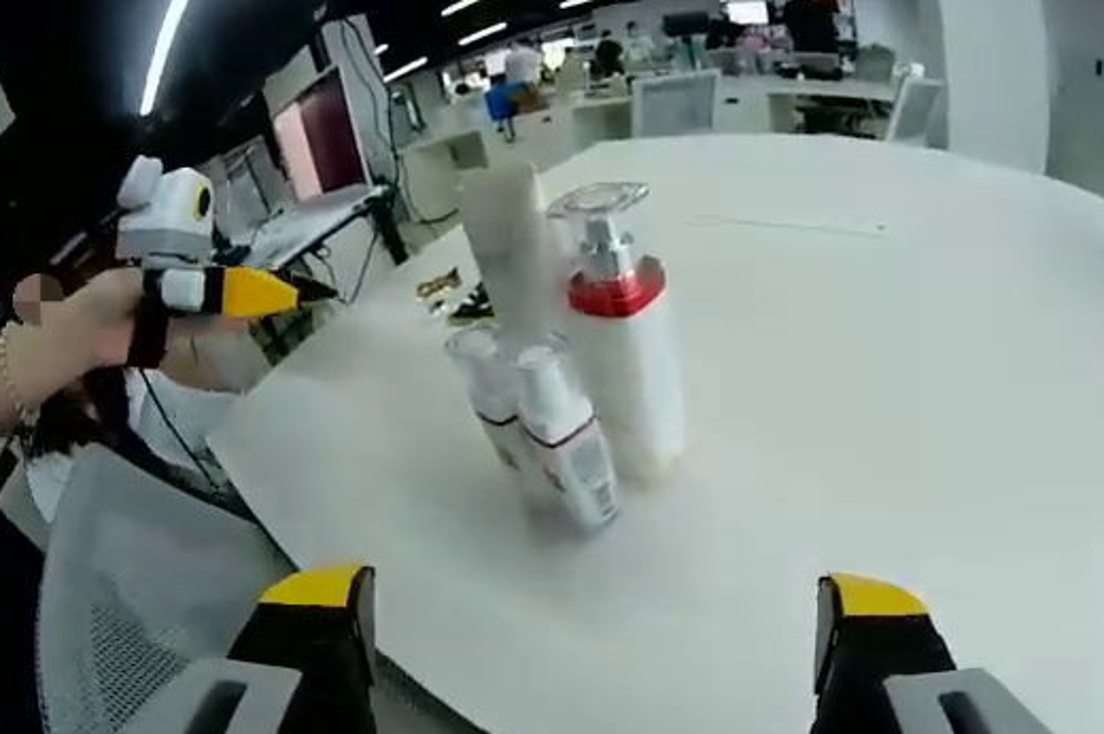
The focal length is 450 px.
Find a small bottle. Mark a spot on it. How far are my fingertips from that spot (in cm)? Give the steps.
Where the fingertips would meet: pixel (615, 552), depth ≈ 12.8 cm
Small bottle: pixel (557, 414), depth ≈ 18.8 cm
Forward = object depth - fingertip depth = 18.8 - 12.8 = 6.0 cm
Right of the fingertips ≈ -2.0 cm
Down from the fingertips ≈ -3.7 cm
Total distance = √(forward² + right² + down²) = √(6.0² + (-2.0)² + (-3.7)²) = 7.3 cm
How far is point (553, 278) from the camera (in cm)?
20.3
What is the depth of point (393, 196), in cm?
72.6
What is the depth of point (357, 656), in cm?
6.7
